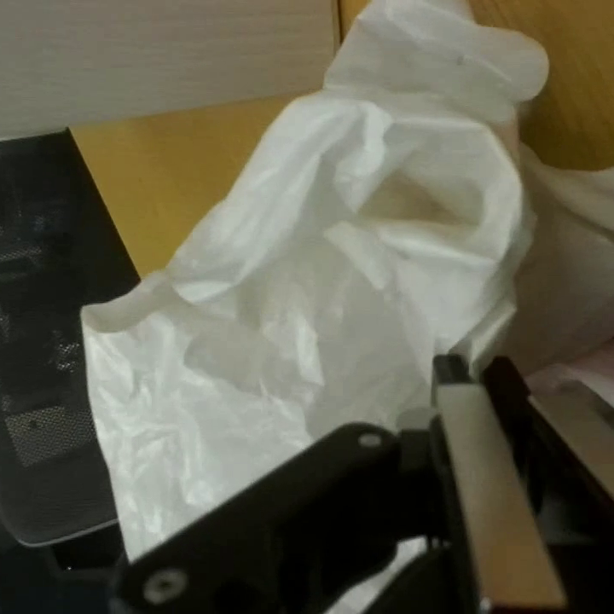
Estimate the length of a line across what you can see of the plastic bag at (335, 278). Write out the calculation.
True span ~ 18.9 cm
Opposite edges: (117, 510), (545, 56)
Span in the image = sqrt((545 - 117)**2 + (510 - 56)**2) = 624 px
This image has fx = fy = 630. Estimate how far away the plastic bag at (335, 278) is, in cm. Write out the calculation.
Distance from the camera = focal length * true span / span in the image = 630 * 18.9 / 624 = 19.1 cm
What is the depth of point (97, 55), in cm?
20.2
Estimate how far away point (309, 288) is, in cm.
17.6
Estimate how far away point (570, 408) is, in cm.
13.1
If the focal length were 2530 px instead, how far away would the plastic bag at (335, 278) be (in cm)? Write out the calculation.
Distance from the camera = focal length * true span / span in the image = 2530 * 18.9 / 624 = 76.6 cm
